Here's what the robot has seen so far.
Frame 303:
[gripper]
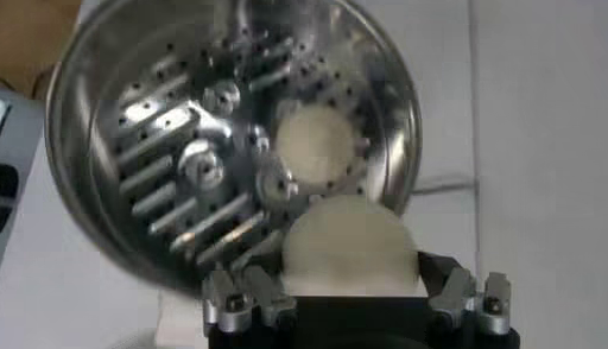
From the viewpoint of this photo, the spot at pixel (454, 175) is 58.0 centimeters away.
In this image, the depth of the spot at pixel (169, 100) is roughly 38.5 centimeters.
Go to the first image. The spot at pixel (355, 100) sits 40.8 centimeters from the camera.
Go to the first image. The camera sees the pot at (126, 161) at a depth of 36.4 centimeters.
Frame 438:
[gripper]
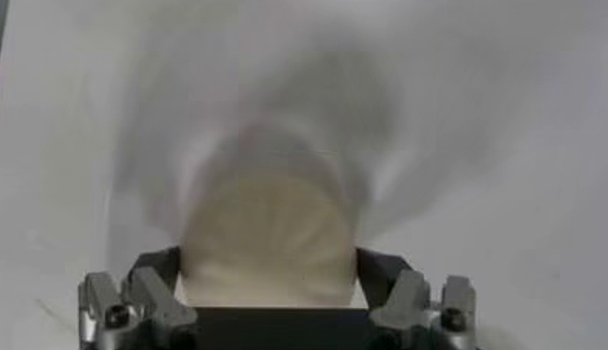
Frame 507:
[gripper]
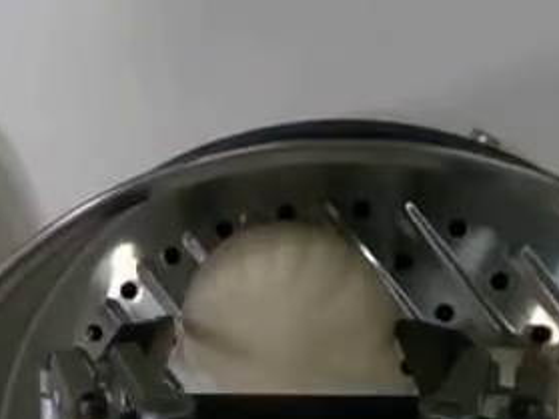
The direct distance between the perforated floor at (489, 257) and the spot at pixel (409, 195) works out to 3.8 centimeters.
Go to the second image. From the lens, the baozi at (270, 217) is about 23.2 centimeters away.
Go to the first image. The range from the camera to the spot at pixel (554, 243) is 47.4 centimeters.
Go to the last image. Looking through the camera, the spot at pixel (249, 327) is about 21.2 centimeters away.
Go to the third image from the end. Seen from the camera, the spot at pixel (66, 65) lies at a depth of 30.8 centimeters.
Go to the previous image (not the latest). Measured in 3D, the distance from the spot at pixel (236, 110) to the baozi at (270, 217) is 5.1 centimeters.
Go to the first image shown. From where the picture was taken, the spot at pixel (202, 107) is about 38.8 centimeters away.
